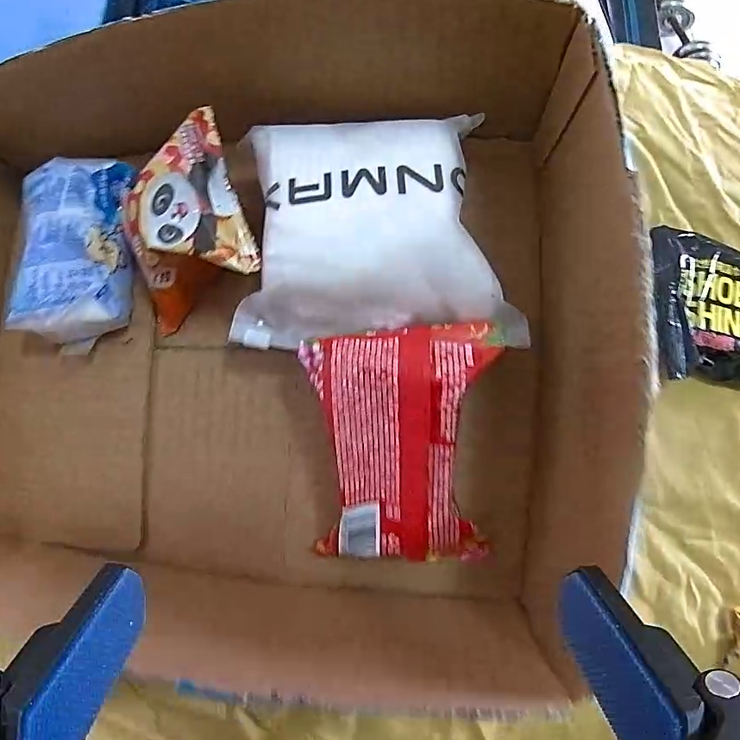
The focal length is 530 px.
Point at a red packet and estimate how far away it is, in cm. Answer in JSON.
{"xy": [398, 441], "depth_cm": 20.6}
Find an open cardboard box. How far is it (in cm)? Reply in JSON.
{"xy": [579, 320], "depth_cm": 18.5}
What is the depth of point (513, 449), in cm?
24.1
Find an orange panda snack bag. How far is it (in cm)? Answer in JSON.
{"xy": [191, 208], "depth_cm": 20.8}
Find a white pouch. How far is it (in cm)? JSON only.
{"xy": [372, 225], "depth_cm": 19.3}
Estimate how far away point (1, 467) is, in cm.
28.0
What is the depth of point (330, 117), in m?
0.23
